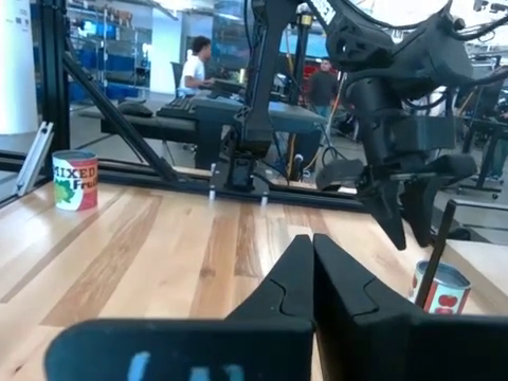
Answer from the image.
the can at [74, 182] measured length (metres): 0.101
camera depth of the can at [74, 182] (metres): 0.554
